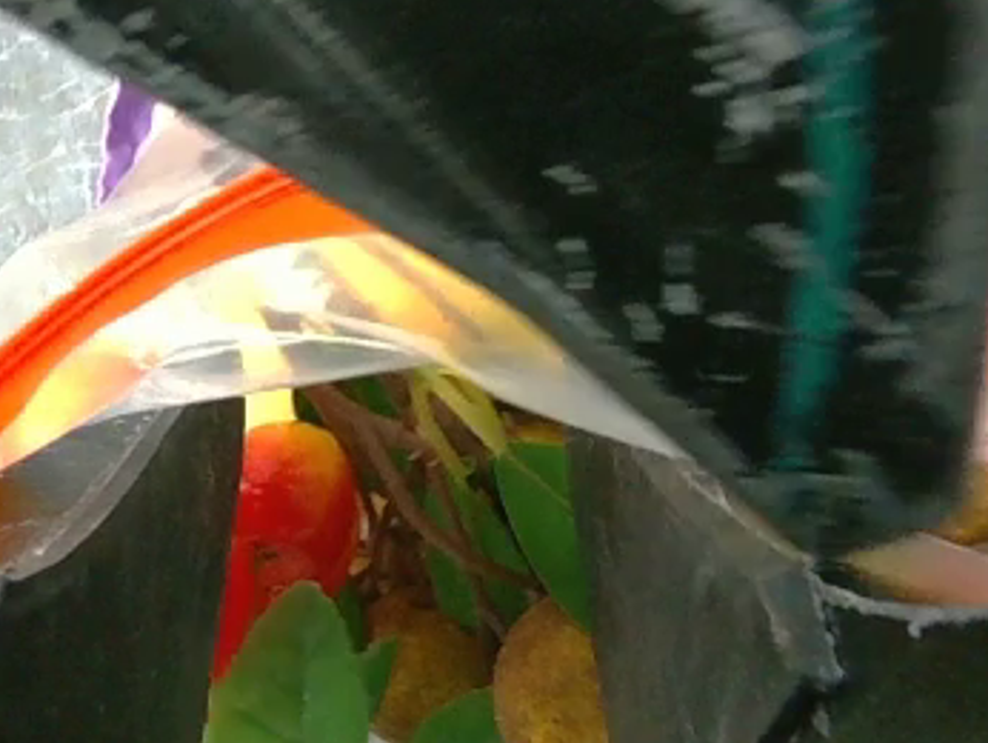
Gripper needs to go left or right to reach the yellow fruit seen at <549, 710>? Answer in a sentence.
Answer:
Relative to my fingers, the yellow fruit seen at <549, 710> is on my right.
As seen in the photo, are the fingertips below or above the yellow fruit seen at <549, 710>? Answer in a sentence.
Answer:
In the photo, the fingertips are above the yellow fruit seen at <549, 710>.
